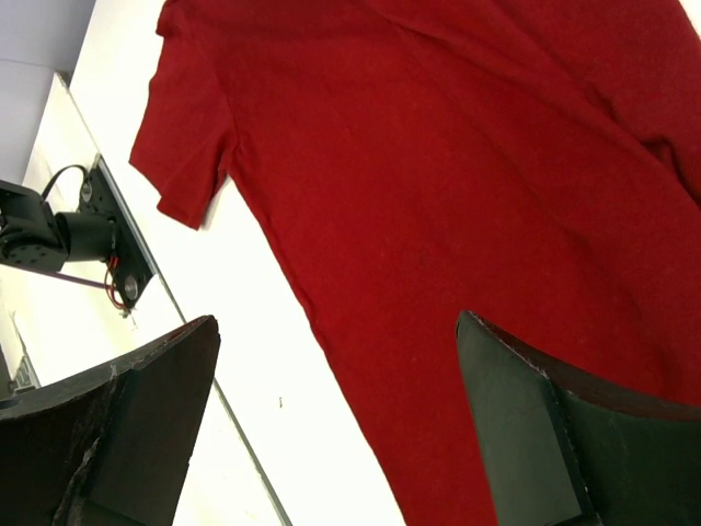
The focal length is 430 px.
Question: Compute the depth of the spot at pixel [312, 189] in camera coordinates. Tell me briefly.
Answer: Close to 35.6 centimetres.

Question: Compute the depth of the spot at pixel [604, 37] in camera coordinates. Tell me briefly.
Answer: Close to 22.1 centimetres.

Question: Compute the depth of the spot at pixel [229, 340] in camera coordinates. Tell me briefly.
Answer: Close to 44.2 centimetres.

